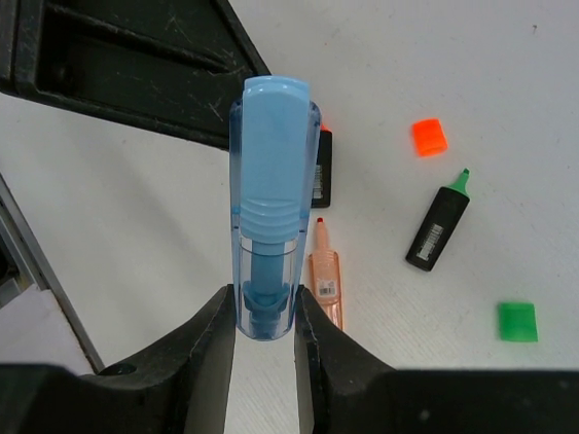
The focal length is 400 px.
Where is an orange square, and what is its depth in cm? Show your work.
Location: (430, 139)
Edges: (425, 120), (434, 154)
Size in pixels = sqrt((434 - 425)^2 + (154 - 120)^2) = 35 px
True size: about 3.3 cm
Depth = focal length * true size / size in pixels = 400 * 3.3 / 35 = 37.7 cm
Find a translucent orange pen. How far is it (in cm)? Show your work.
Location: (325, 262)
Edges: (310, 276), (339, 273)
Size in pixels = sqrt((339 - 310)^2 + (276 - 273)^2) = 29 px
True size: about 2.5 cm
Depth = focal length * true size / size in pixels = 400 * 2.5 / 29 = 34.5 cm
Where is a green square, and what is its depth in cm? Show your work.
Location: (516, 316)
Edges: (517, 302), (517, 341)
Size in pixels = 341 - 302 = 39 px
True size: about 3.1 cm
Depth = focal length * true size / size in pixels = 400 * 3.1 / 39 = 31.8 cm
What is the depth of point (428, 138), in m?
0.369
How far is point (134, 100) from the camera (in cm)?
12.1
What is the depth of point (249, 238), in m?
0.130
